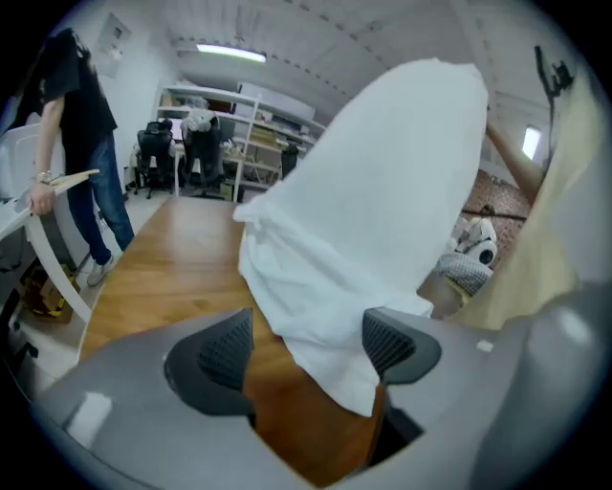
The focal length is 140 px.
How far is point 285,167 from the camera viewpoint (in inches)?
67.40
